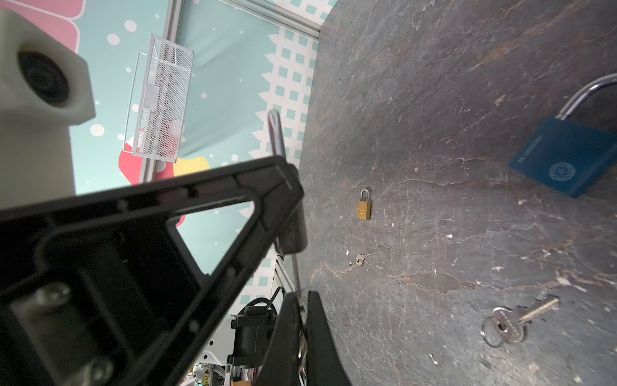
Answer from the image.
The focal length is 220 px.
Q: From where this photo was taken, how far away is the spot at pixel 386,188?
A: ~28.4 cm
Q: What is the depth value of the spot at pixel 394,341?
A: ~23.5 cm
Q: Of the two, the spot at pixel 387,89 and the spot at pixel 277,277, which one is farther back?
A: The spot at pixel 277,277
Q: What depth would a depth sensor at the camera report for the spot at pixel 481,46?
A: ~19.5 cm
Q: What's the camera depth reading for the spot at pixel 522,20?
A: ~16.9 cm
Q: does the camera sit more than 80 cm from the spot at pixel 339,207
A: No
Q: Based on this photo, what's the distance between the spot at pixel 522,20 and the spot at pixel 339,207?
A: ~29.5 cm
